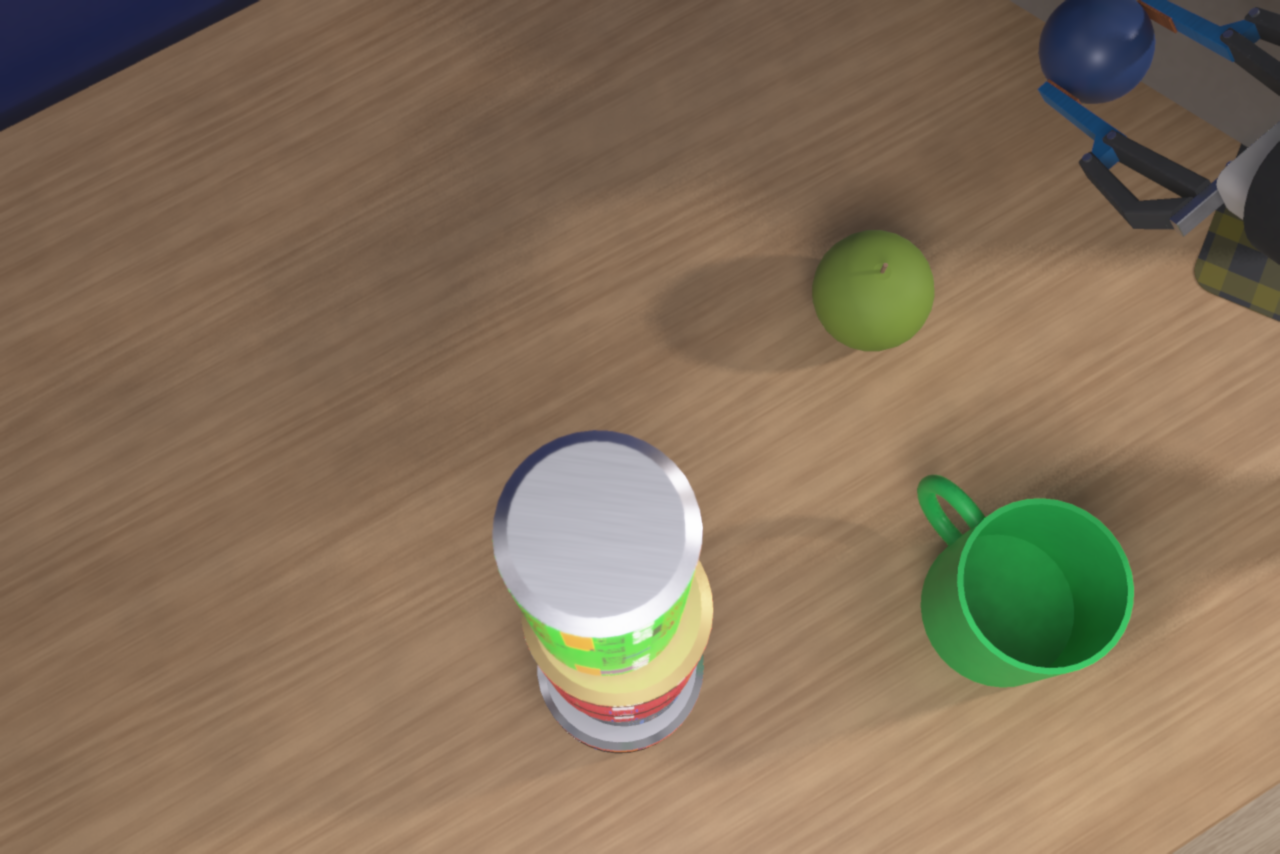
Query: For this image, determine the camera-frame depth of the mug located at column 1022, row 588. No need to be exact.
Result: about 80 centimeters
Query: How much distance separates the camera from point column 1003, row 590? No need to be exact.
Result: about 80 centimeters
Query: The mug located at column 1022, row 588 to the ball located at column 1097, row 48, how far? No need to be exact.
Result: about 29 centimeters
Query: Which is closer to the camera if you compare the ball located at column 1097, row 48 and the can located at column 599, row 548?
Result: the can
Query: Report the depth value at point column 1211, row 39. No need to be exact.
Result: about 68 centimeters
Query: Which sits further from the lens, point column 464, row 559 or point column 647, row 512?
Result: point column 464, row 559
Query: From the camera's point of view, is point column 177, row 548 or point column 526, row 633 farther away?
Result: point column 177, row 548
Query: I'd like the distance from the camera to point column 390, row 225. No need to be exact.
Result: about 86 centimeters
